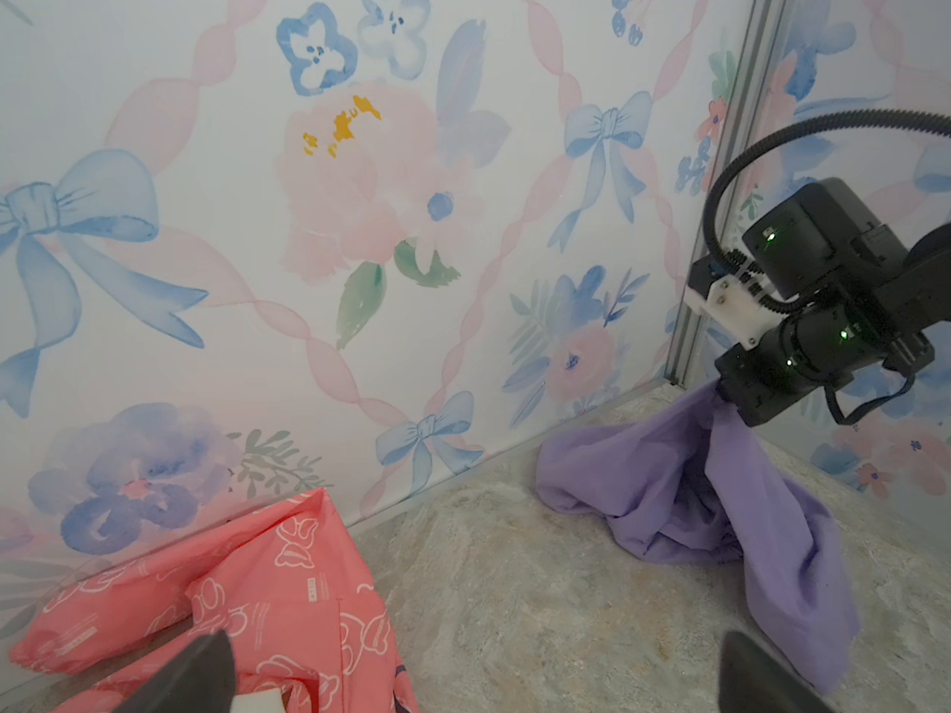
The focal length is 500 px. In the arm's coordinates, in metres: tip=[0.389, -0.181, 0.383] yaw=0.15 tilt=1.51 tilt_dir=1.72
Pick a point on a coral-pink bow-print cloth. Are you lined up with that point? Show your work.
Coral-pink bow-print cloth: pixel (267, 579)
Going straight down, the gripper lands: below the image
Error right in the image ≈ -0.155 m
Error up in the image ≈ 0.206 m
Image right, in the arm's axes = (cos(yaw), sin(yaw)) = (cos(0.15), sin(0.15)) = (0.989, 0.149)
Image up, in the arm's axes = (-sin(yaw), cos(yaw)) = (-0.149, 0.989)
Move = error right × image right + error up × image up = -0.155 × (0.989, 0.149) + 0.206 × (-0.149, 0.989) = (-0.184, 0.181) m
Goal = tip + move = (0.389, -0.181) + (-0.184, 0.181) = (0.205, 0.000) m
Distance to move = √((-0.184)² + 0.181²) = 0.258 m
Lined up (within 0.02 m)? 0.258 ≥ 0.02, so no
